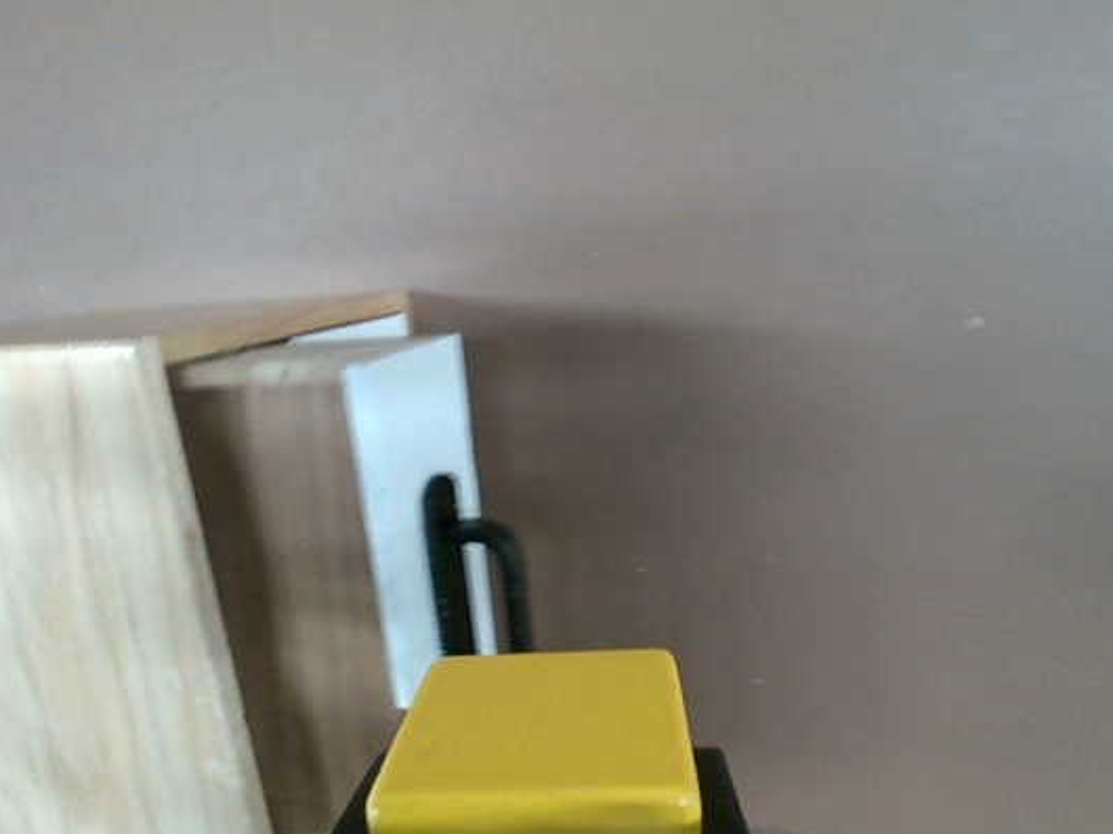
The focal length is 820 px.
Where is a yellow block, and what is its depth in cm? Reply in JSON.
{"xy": [536, 803], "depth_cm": 12.1}
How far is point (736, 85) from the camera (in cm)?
40.6
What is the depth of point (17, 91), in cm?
51.8
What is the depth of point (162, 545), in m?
0.31
